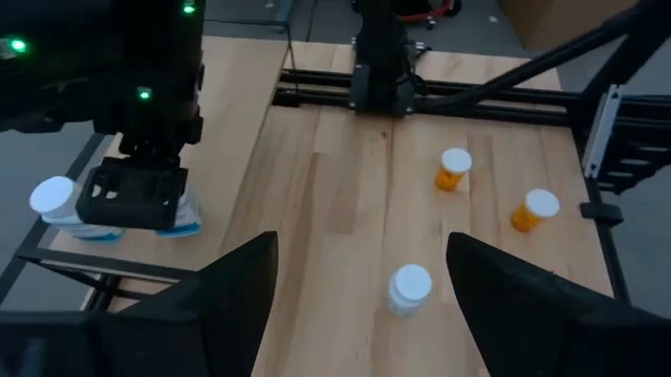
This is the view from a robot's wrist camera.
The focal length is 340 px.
1. If the hand keeps moving straight where it points, how far until the fingertips are level with the white bottle located at 55,195 in cm? Digits only.
20.0
2. Along the approach axis, how far is the white-capped bottle located at 187,218 ahead of the jaws in cm? Digits only.
20.9
3. Right or left: which way to slide the gripper toward the white-capped bottle located at 187,218?
left
